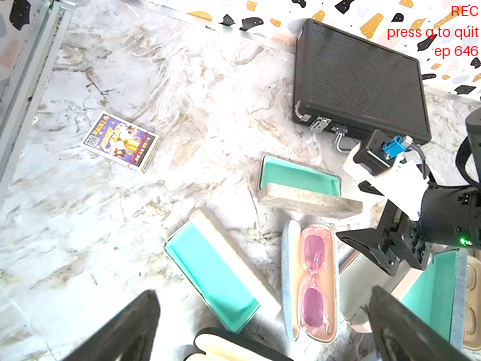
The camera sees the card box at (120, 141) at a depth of 32 centimetres.
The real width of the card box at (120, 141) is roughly 6 centimetres.
